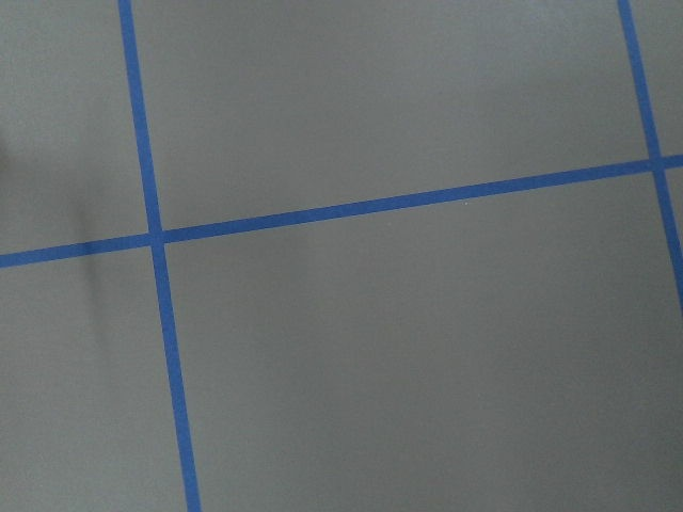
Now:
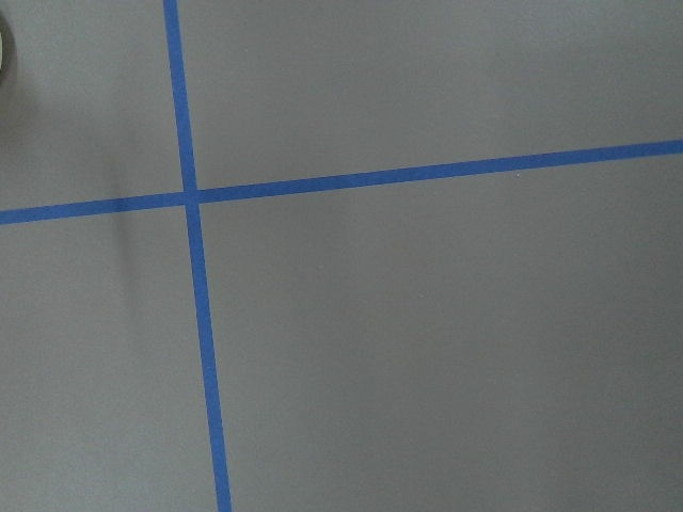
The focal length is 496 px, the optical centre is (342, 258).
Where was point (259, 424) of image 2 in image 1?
[229, 455]
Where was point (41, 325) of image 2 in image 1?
[13, 368]
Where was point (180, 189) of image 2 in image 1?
[146, 231]
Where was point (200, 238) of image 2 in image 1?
[166, 277]
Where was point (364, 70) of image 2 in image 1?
[316, 113]
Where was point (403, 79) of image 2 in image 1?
[353, 119]
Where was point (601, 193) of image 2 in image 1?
[544, 217]
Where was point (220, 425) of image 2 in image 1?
[191, 458]
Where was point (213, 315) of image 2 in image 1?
[181, 350]
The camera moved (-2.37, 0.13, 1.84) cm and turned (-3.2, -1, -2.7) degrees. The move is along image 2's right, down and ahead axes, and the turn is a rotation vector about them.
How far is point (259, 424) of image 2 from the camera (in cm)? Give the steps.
Match in image 1: (229, 455)
Lens distortion: small
With the camera's turn undone = (229, 455) rotated by (3.2, 1, 2.7) degrees = (232, 418)
Shift in x = 232 - 259 = -27 px
Pixels from centre = 232 - 342 = -110 px
Depth = (focal length * move right - pixels from centre * move ahead) / shift = (496 * (-2.37) - (-110) * 1.84) / (-27) = (-1175.52 - (-202.4)) / (-27) = -973.12 / (-27) = 36.0 cm
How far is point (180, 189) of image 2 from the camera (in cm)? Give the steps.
Match in image 1: (146, 231)
Lens distortion: small
With the camera's turn undone = (146, 231) rotated by (3.2, 1, 2.7) degrees = (157, 194)
Shift in x = 157 - 180 = -23 px
Pixels from centre = 157 - 342 = -185 px
Depth = (focal length * move right - pixels from centre * move ahead) / shift = (496 * (-2.37) - (-185) * 1.84) / (-23) = (-1175.52 - (-340.4)) / (-23) = -835.12 / (-23) = 36.3 cm
